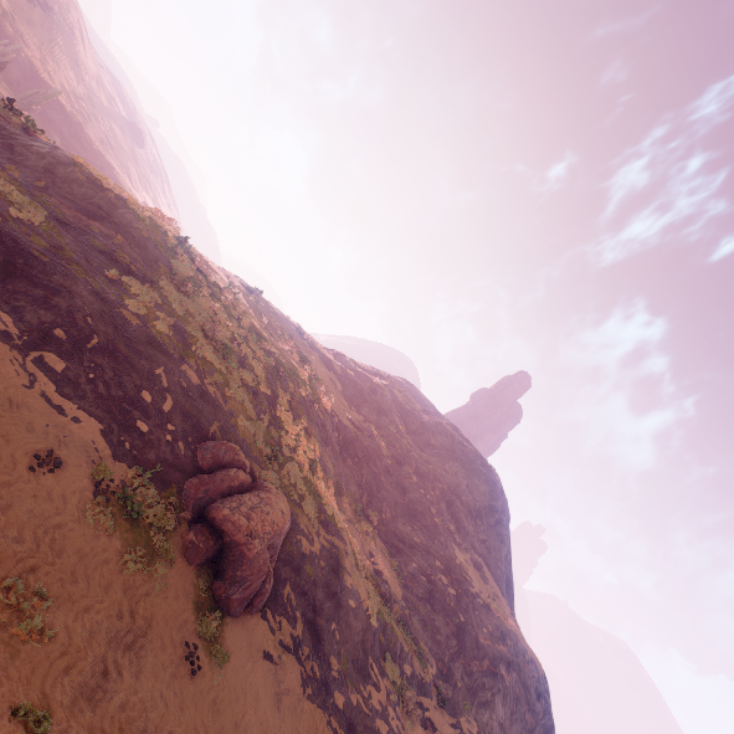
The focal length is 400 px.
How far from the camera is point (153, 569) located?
10855 mm

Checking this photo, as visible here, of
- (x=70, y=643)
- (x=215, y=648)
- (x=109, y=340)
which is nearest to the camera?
(x=70, y=643)

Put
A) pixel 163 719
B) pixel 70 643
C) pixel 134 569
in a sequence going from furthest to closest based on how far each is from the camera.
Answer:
pixel 134 569 → pixel 163 719 → pixel 70 643

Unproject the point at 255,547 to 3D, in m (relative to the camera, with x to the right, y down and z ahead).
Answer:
(-3.59, 5.79, 12.92)

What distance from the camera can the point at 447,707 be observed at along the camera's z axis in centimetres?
2179

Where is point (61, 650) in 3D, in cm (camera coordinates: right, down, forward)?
(-552, 512, 734)

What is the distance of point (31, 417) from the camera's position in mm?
10290

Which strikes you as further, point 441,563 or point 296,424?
point 441,563

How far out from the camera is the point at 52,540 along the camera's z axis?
8785mm

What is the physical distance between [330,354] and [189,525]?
1405 inches

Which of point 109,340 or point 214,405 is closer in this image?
point 109,340

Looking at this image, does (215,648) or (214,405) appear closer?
(215,648)

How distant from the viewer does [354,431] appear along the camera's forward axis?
3375 cm

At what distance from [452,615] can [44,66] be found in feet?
285

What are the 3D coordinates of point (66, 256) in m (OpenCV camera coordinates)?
(-10.80, -3.98, 14.54)

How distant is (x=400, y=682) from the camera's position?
19.2m

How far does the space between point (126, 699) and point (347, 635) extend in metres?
11.1

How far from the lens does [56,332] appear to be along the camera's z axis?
12389 millimetres

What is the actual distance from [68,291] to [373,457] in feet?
81.4

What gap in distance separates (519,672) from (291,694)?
2431 cm

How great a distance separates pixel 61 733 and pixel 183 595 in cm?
500

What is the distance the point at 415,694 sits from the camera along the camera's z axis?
1983 centimetres

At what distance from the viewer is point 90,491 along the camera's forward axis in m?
10.5
